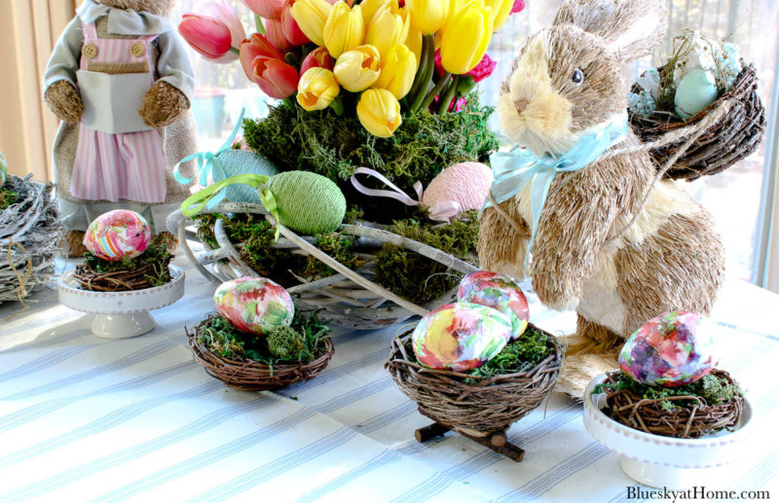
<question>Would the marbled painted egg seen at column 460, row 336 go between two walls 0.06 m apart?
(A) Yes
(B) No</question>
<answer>A</answer>
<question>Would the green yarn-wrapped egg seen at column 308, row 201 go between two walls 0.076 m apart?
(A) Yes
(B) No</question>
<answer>A</answer>
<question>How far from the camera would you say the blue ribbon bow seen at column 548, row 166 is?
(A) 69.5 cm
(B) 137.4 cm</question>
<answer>A</answer>
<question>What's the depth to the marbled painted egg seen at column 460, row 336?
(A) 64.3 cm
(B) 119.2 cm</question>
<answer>A</answer>
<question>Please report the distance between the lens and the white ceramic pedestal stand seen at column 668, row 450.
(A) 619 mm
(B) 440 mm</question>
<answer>A</answer>
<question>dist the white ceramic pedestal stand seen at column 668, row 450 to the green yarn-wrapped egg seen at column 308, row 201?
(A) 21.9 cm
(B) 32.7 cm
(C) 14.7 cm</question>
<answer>B</answer>
